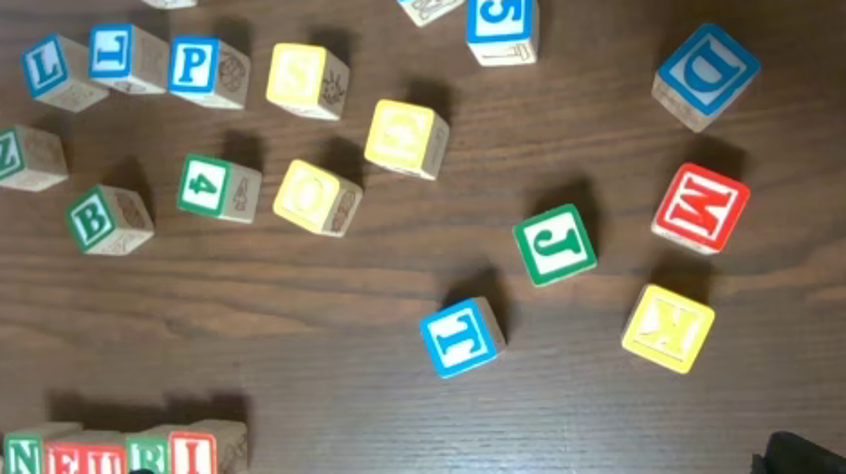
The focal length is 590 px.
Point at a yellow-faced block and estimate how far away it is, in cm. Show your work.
Position in the image: (671, 319)
Edges: (633, 314), (701, 343)
Size in the image = sqrt((701 - 633)^2 + (343 - 314)^2) = 74 px
True size ≈ 3.0 cm
Distance = focal length * true size / size in the image = 590 * 3.0 / 74 = 23.9 cm
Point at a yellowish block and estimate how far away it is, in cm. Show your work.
Position in the image: (406, 145)
Edges: (370, 130), (444, 148)
Size in the image = sqrt((444 - 370)^2 + (148 - 130)^2) = 76 px
True size ≈ 3.7 cm
Distance = focal length * true size / size in the image = 590 * 3.7 / 76 = 28.7 cm
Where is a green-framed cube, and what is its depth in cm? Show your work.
Position in the image: (554, 246)
Edges: (522, 257), (586, 233)
Size in the image = sqrt((586 - 522)^2 + (257 - 233)^2) = 68 px
True size ≈ 3.0 cm
Distance = focal length * true size / size in the image = 590 * 3.0 / 68 = 26.0 cm
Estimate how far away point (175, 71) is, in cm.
31.8
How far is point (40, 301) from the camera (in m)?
0.384
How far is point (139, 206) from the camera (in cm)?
35.7
